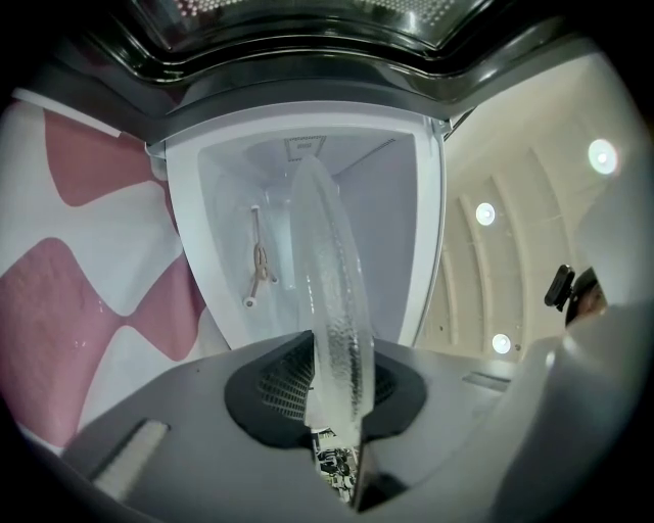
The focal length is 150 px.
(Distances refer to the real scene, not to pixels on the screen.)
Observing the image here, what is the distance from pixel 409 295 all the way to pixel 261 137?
20.9cm

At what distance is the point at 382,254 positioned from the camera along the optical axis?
8.49 inches

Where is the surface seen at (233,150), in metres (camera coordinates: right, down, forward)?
(-0.074, -0.091, 0.102)

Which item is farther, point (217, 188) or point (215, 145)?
point (217, 188)

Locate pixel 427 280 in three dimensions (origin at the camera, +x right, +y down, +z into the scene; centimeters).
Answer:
(12.0, 2.3, 15.7)

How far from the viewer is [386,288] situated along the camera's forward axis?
213mm

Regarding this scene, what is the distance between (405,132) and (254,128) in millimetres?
122

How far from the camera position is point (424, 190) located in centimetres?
12.2

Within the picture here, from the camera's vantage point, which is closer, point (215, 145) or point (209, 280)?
point (215, 145)

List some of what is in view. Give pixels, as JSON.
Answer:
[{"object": "turntable plate", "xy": [331, 295]}]

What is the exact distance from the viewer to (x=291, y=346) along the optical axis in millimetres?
87

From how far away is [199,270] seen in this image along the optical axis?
0.11 m

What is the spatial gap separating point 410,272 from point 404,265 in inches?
0.53

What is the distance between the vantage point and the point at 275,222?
1.173 ft

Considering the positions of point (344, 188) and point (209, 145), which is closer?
point (209, 145)

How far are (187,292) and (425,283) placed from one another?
24.2 centimetres

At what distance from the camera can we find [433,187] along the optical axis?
0.399 feet

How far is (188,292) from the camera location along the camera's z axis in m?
0.11
